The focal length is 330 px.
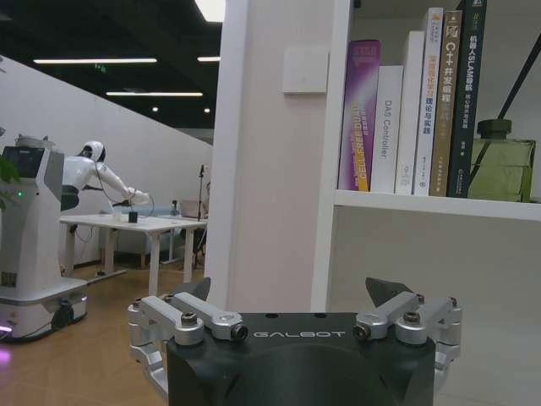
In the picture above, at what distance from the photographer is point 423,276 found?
0.584m

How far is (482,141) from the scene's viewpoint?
454mm

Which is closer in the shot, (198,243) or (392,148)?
(392,148)

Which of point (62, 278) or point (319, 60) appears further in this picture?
point (62, 278)

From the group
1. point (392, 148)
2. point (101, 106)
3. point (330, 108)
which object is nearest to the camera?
point (330, 108)

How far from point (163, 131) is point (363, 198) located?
16.817 feet

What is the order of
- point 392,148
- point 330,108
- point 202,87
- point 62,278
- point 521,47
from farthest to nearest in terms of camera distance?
point 202,87 > point 62,278 > point 521,47 > point 392,148 > point 330,108

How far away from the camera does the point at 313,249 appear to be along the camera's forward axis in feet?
2.099

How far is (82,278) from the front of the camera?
3440 mm

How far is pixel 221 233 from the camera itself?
2.186ft

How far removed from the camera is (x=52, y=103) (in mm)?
3451

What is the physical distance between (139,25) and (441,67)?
5.395 m

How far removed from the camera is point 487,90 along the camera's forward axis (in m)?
0.559

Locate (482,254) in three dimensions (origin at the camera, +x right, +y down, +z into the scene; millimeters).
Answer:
(365, 81, 563)

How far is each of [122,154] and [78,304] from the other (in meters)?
2.417

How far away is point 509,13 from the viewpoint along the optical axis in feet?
1.772

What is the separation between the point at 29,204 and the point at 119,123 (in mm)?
2503

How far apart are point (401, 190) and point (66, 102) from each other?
412.4 cm

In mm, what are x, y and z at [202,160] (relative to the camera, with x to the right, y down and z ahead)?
(-1234, -857, 6075)

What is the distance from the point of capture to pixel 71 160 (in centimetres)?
245.0

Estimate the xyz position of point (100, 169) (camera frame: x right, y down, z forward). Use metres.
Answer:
(-1.297, -0.287, 2.527)

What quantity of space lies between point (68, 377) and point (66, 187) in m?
1.264

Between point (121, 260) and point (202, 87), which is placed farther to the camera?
point (202, 87)
